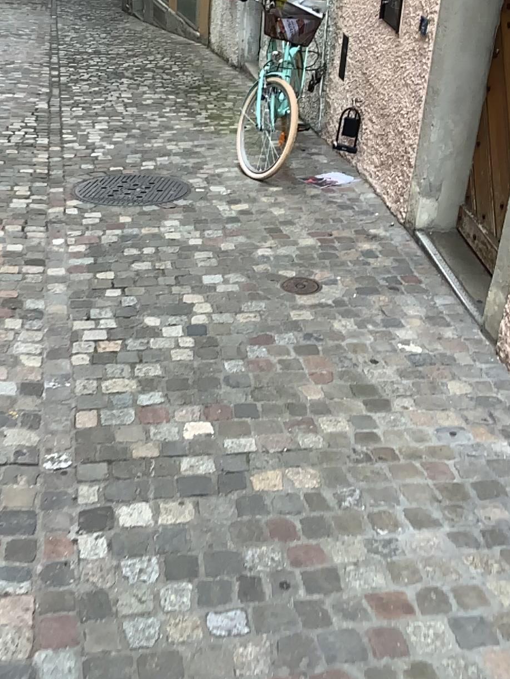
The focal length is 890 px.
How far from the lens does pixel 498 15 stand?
389 cm

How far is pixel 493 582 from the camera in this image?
7.53 ft

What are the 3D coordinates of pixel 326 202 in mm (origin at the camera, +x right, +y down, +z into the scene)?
(395, -754, 4896)

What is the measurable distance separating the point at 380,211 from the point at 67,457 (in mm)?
2630

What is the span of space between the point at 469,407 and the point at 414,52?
2.07 metres

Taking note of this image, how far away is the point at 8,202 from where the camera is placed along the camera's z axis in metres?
4.72

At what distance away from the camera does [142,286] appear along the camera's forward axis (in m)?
3.89

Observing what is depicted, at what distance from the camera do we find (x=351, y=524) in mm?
2482

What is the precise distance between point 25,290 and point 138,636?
6.67 ft

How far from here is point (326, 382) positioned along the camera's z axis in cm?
321

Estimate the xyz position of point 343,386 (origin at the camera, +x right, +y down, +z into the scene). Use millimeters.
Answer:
(310, 164, 3186)

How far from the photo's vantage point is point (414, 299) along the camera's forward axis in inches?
152

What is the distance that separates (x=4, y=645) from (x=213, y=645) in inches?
18.5

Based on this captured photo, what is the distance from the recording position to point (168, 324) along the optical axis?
3573 millimetres

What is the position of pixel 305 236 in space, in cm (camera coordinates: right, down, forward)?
(25, -52, 446)

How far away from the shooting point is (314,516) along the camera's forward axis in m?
2.51

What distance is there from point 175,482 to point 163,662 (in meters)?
0.67
